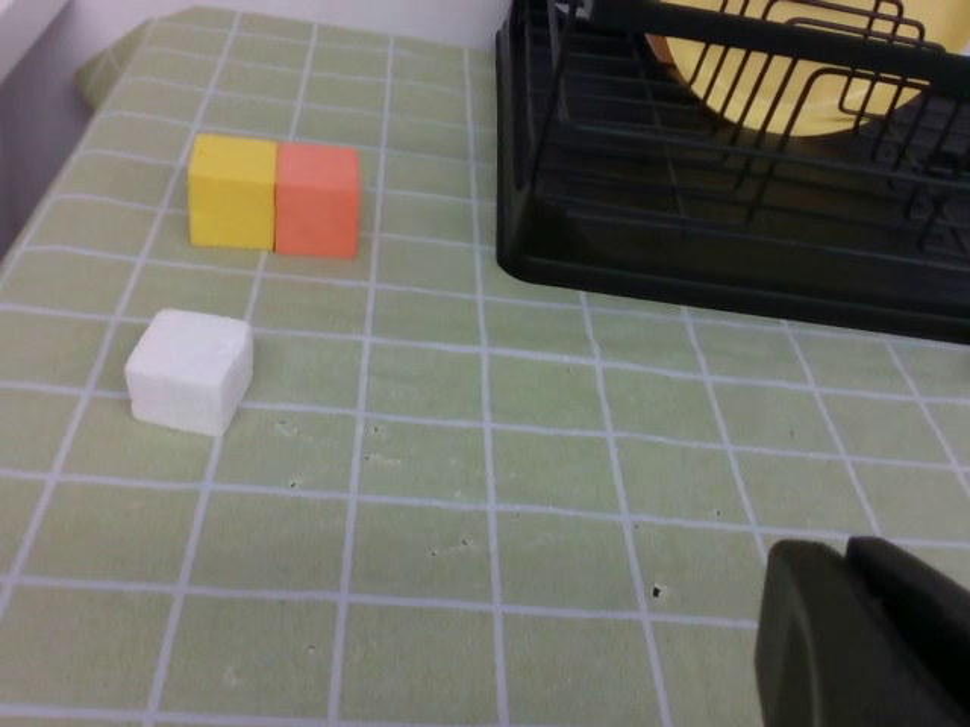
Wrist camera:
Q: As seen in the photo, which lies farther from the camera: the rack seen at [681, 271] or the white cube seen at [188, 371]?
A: rack
